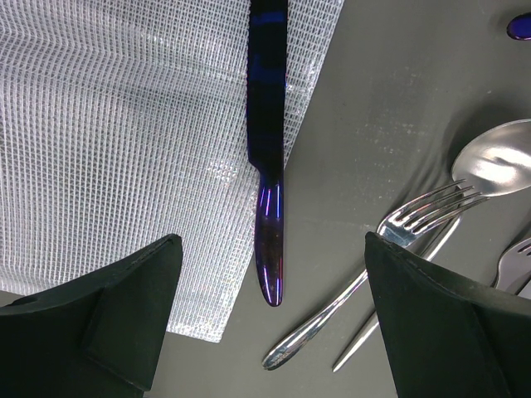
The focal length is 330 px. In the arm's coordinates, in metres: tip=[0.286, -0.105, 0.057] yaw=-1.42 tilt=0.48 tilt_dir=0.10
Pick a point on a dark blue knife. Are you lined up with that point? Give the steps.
Dark blue knife: pixel (268, 16)
Spot straight below the gripper: (270, 207)
Gap right in the picture ≈ 0.000 m
Gap up in the picture ≈ 0.095 m
Picture right, in the arm's axes = (cos(yaw), sin(yaw)) = (cos(-1.42), sin(-1.42)) = (0.150, -0.989)
Picture up, in the arm's axes = (-sin(yaw), cos(yaw)) = (0.989, 0.150)
Move = gap right × picture right + gap up × picture up = 0.000 × (0.150, -0.989) + 0.095 × (0.989, 0.150) = (0.094, 0.014) m
Goal = tip + move = (0.286, -0.105) + (0.094, 0.014) = (0.380, -0.091) m
Distance to move = √(0.094² + 0.014²) = 0.095 m
Lined up (within 0.02 m)? 0.095 ≥ 0.02, so no
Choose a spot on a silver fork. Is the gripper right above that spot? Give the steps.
Silver fork: pixel (419, 215)
Spot straight below the gripper: (270, 207)
Gap right in the picture ≈ 0.089 m
Gap up in the picture ≈ -0.008 m
Picture right, in the arm's axes = (cos(yaw), sin(yaw)) = (cos(-1.42), sin(-1.42)) = (0.150, -0.989)
Picture up, in the arm's axes = (-sin(yaw), cos(yaw)) = (0.989, 0.150)
Move = gap right × picture right + gap up × picture up = 0.089 × (0.150, -0.989) + (-0.008) × (0.989, 0.150) = (0.005, -0.089) m
Goal = tip + move = (0.286, -0.105) + (0.005, -0.089) = (0.291, -0.194) m
Distance to move = √(0.005² + (-0.089)²) = 0.089 m
Lined up (within 0.02 m)? 0.089 ≥ 0.02, so no
